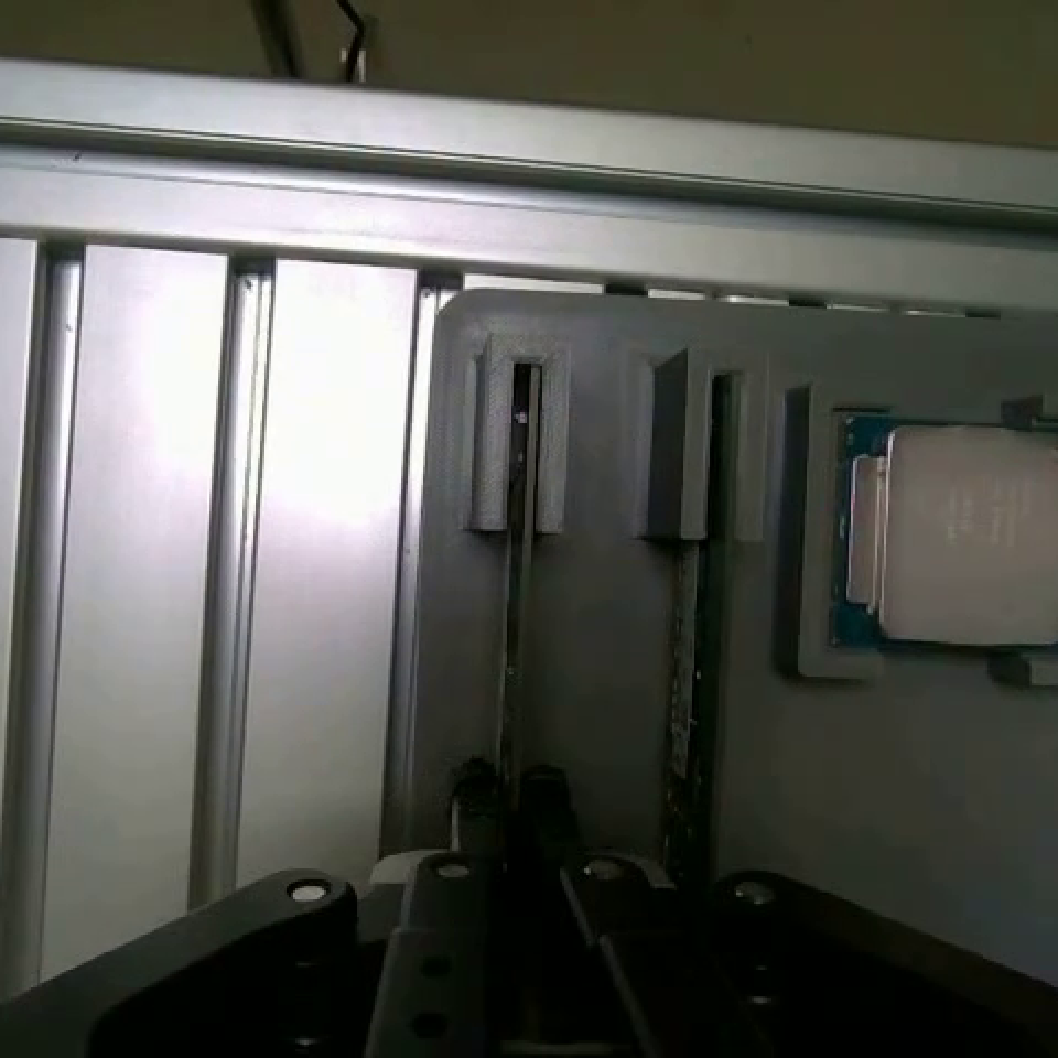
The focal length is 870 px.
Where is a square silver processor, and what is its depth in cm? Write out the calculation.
Pixel: (973, 516)
Opposite edges: (966, 644), (974, 426)
Size in the image = sqrt((974 - 966)^2 + (644 - 426)^2) = 218 px
True size ≈ 4.2 cm
Depth = focal length * true size / size in the image = 870 * 4.2 / 218 = 16.8 cm
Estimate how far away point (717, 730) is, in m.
0.154
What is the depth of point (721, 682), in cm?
15.4
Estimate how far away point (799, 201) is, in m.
0.186
